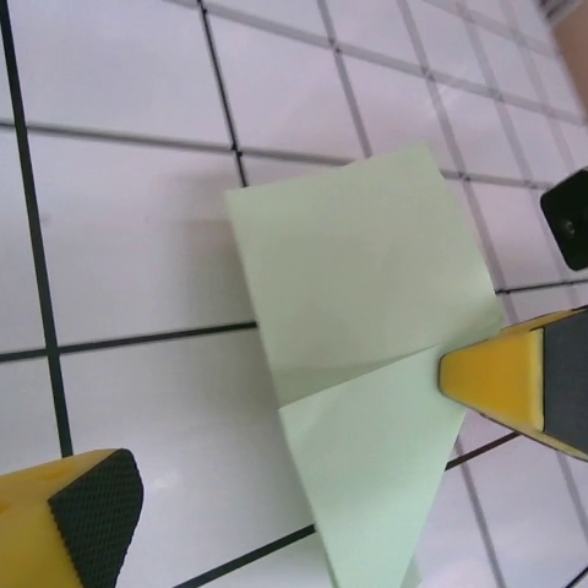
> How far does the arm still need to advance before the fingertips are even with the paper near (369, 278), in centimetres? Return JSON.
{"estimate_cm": 10.7}
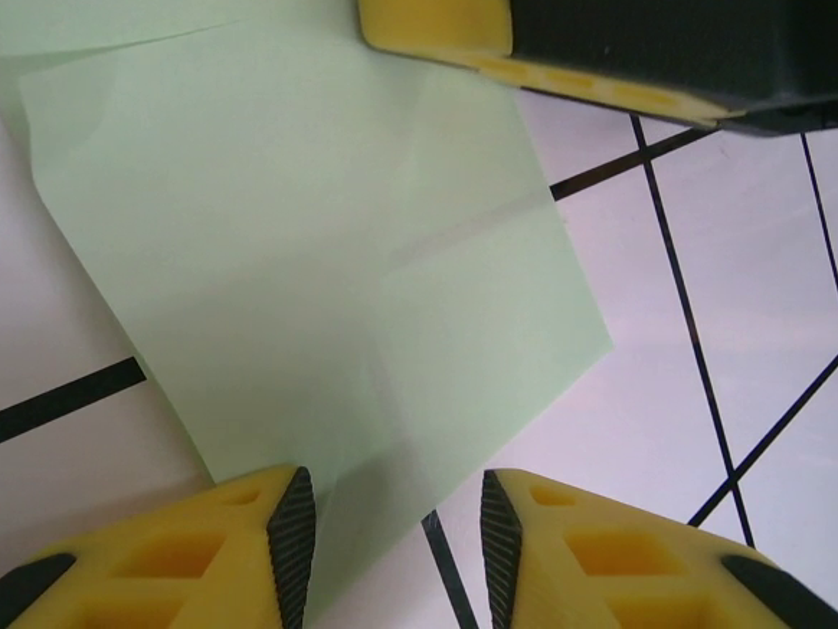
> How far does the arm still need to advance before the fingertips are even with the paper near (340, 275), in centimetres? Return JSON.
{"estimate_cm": 2.4}
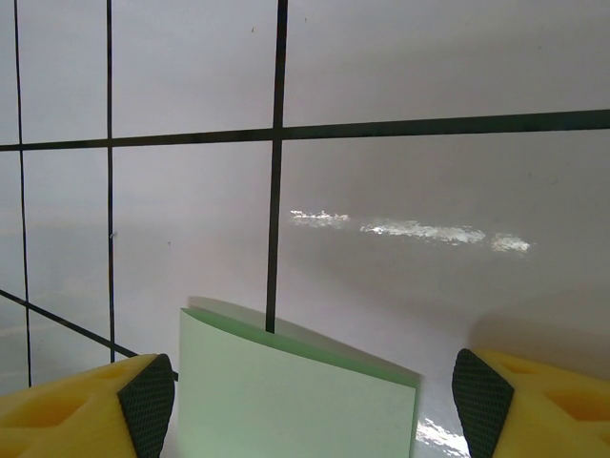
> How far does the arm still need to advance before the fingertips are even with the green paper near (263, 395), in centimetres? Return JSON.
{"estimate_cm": 2.6}
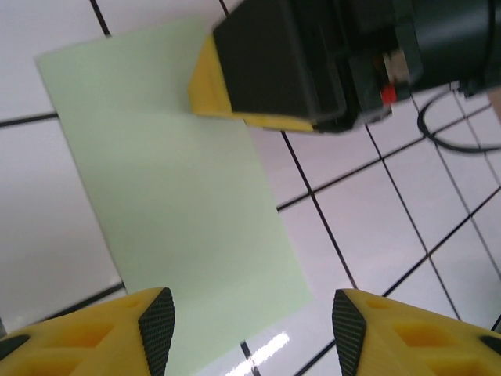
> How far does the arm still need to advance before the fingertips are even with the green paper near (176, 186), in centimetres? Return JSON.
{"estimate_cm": 10.3}
